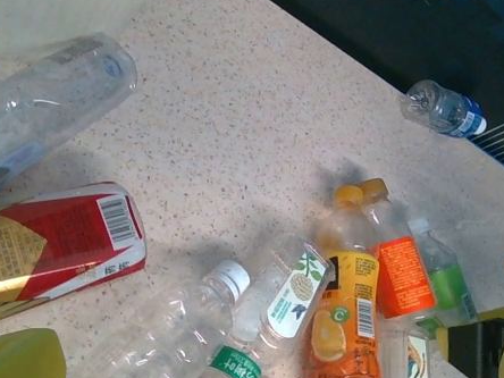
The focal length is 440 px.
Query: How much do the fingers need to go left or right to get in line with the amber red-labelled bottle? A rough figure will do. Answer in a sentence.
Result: To line the gripper up with the amber red-labelled bottle, it needs to move 13 cm to the right.
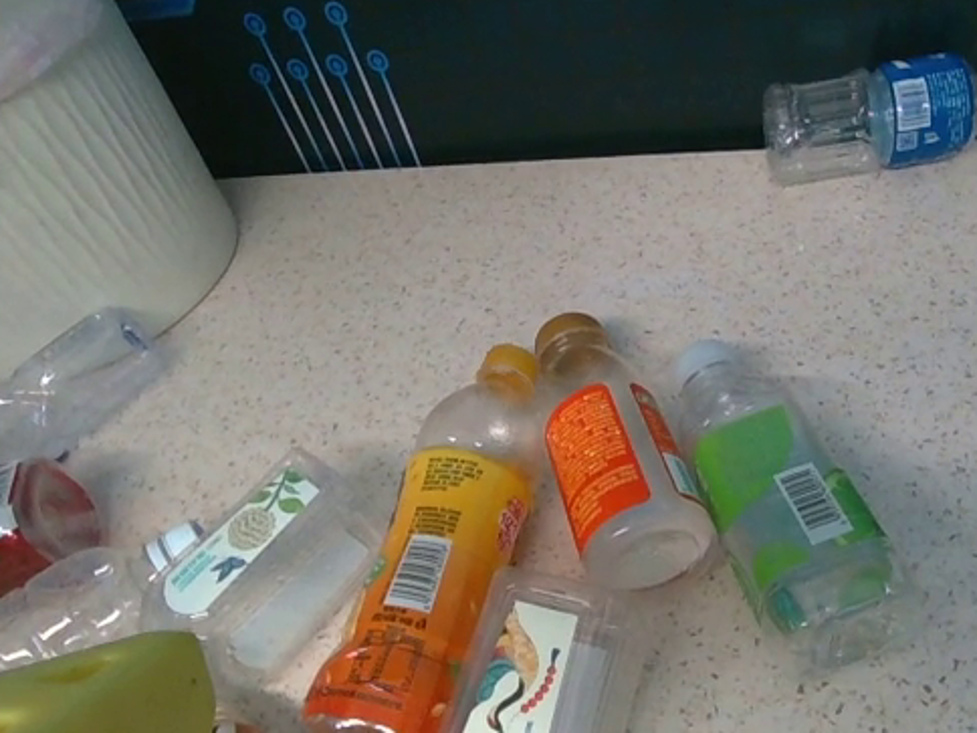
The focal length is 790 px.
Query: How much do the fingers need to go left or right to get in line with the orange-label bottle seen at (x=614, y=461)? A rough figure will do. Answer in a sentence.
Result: To line the gripper up with the orange-label bottle seen at (x=614, y=461), it needs to move 1 cm to the right.
